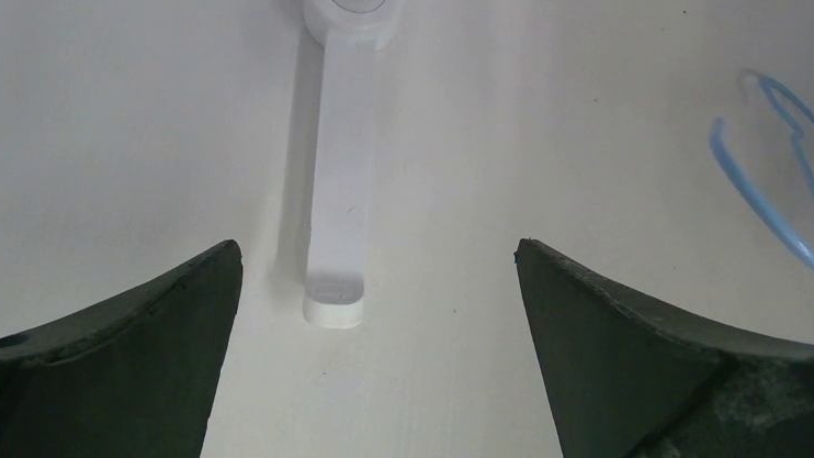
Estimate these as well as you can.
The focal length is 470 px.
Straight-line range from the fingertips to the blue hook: 11.6 inches.
